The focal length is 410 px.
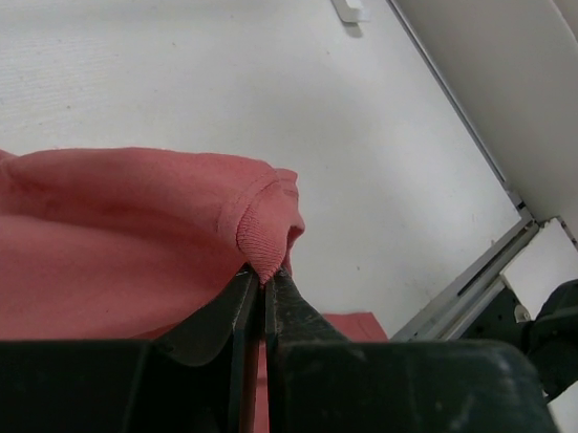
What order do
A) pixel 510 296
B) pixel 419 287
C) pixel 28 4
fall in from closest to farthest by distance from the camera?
pixel 28 4 → pixel 419 287 → pixel 510 296

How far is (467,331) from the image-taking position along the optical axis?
435 mm

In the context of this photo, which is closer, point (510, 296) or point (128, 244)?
point (128, 244)

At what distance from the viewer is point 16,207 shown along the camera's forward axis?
23.4cm

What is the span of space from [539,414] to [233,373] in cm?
5.3

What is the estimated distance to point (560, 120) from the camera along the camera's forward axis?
22.27 inches

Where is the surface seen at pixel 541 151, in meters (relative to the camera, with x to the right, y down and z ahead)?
(0.363, -0.093, 0.596)

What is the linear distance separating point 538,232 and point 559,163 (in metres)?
0.102

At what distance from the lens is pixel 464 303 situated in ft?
1.504

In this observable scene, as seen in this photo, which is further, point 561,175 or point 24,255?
point 561,175

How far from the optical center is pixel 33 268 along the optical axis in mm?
220

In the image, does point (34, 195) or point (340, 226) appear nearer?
point (34, 195)

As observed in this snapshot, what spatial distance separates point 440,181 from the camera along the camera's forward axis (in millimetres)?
521

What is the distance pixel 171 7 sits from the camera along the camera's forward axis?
40.5 cm

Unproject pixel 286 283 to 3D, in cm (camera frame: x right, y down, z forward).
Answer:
(-0.1, 2.0, 11.9)

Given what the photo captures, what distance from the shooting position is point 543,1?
0.532 meters

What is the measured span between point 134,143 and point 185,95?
0.072m

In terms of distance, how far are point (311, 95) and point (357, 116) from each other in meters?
0.064

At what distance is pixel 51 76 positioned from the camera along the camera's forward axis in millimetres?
319

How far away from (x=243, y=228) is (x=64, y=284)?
14.5cm

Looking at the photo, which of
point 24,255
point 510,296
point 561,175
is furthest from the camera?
point 561,175

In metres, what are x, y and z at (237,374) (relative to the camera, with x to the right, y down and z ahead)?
(-0.010, 0.031, 0.079)

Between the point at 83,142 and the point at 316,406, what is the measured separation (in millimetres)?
333
